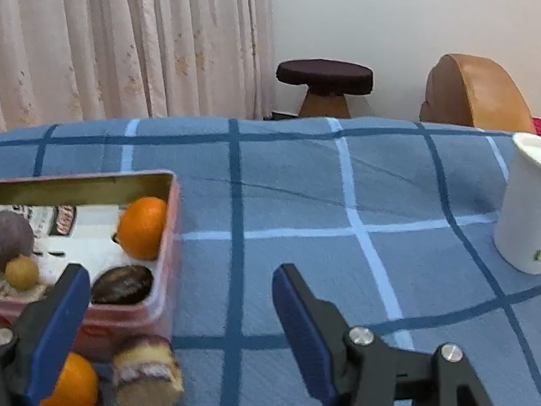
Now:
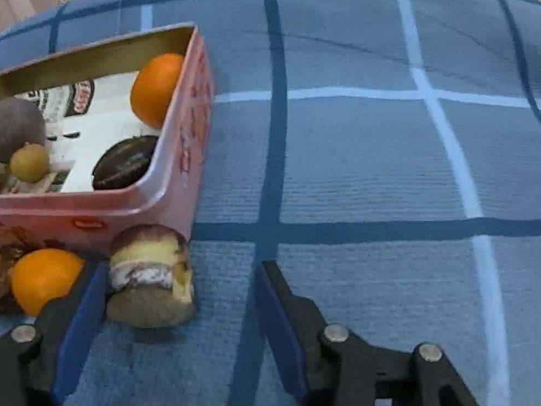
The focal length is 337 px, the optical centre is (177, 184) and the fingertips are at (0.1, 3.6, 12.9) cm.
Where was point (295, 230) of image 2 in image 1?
[254, 340]
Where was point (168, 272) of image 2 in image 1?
[167, 368]
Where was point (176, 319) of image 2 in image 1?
[168, 405]
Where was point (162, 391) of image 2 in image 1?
out of view
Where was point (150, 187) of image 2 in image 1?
[152, 306]
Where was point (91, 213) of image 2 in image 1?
[99, 323]
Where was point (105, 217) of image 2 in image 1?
[111, 327]
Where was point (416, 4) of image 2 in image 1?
[355, 154]
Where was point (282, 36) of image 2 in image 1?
[242, 185]
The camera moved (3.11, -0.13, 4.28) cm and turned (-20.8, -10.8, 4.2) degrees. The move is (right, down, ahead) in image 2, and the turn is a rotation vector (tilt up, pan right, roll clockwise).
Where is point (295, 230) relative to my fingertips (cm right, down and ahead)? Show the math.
In image 1: (254, 340)
Lens distortion: too large to triangulate
Depth ≈ 14.3 cm
Right of the camera ≈ 5.2 cm
Down from the camera ≈ 2.1 cm
From the fingertips = (right, down, depth) − fingertips = (5.2, 2.1, 14.3) − (0.1, 3.6, 12.9) = (5.1, -1.5, 1.4) cm
Is that point where the fingertips would close? no
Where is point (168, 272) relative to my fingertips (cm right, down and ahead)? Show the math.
In image 1: (167, 368)
Lens distortion: noticeable, but triangulation still works here
Without the rotation = (167, 368) rotated by (20.8, 10.8, -4.2) degrees = (237, 230)
Parallax in x = 237 − 168 = 69 px
Pixels from centre = 237 − 177 = 60 px
Depth = (focal length × move right − pixels from centre × move ahead) ÷ parallax = (337 × 3.11 − 60 × 4.28) ÷ 69 = (1048.07 − 256.8) ÷ 69 = 791.27 ÷ 69 = 11.5 cm
Right of the camera = (x − centre x) × depth ÷ focal length = (168 − 177) × 11.5 ÷ 337 = -0.3 cm
Down from the camera = (y − centre y) × depth ÷ focal length = (272 − 184) × 11.5 ÷ 337 = 3.0 cm
From the fingertips = (right, down, depth) − fingertips = (-0.3, 3.0, 11.5) − (0.1, 3.6, 12.9) = (-0.4, -0.6, -1.4) cm
Is that point where the fingertips would close? yes
